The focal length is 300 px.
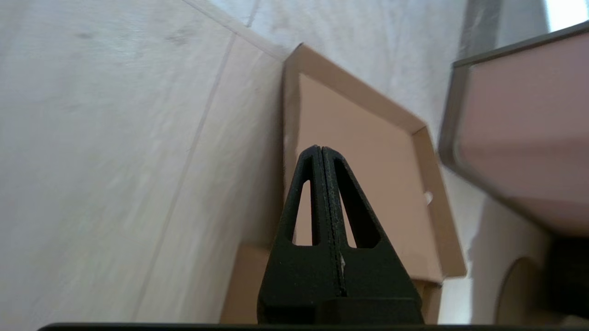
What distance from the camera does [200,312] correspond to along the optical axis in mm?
343

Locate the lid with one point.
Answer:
(368, 138)

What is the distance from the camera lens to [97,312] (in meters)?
0.309

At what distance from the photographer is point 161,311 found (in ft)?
1.106

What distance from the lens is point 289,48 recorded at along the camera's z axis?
0.447 meters

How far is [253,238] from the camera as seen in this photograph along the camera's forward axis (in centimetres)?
41.3
